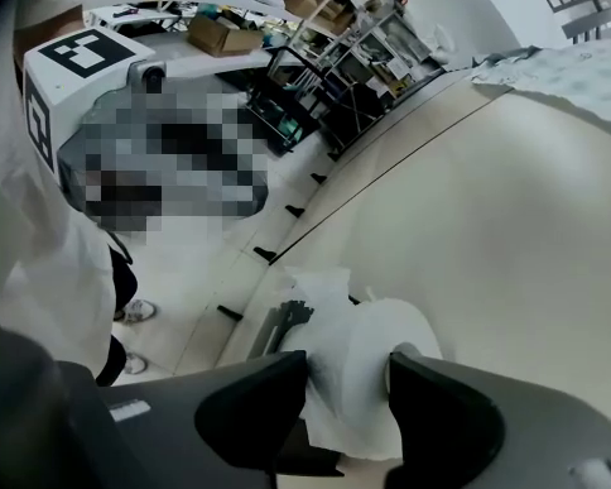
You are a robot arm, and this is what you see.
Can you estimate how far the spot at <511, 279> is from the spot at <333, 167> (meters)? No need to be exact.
around 2.22 meters
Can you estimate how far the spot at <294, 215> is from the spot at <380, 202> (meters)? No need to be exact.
around 1.21 meters
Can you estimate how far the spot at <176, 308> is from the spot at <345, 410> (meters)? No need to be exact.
around 1.19 meters
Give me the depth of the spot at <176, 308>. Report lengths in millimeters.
around 958 millimeters
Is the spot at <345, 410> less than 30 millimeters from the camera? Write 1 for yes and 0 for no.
0
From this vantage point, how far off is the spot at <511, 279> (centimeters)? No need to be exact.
around 10 centimeters
